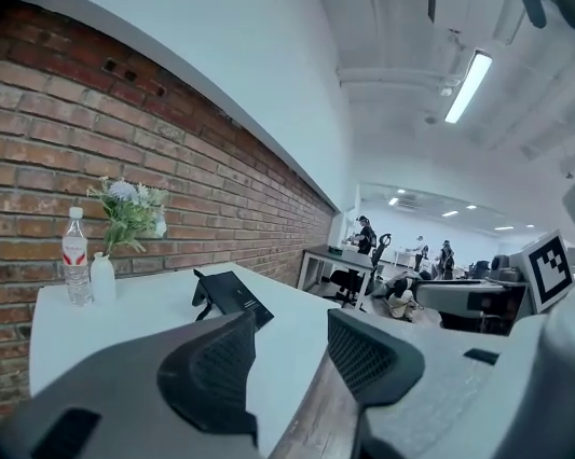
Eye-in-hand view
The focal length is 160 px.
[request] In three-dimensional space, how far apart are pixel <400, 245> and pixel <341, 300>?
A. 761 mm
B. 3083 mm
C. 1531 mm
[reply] B
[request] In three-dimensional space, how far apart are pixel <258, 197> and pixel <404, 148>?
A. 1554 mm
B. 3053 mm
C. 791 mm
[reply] B
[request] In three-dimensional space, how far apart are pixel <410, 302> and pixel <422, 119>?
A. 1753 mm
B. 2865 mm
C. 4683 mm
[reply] B
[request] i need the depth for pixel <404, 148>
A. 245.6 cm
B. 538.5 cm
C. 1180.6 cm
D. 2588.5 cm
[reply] A
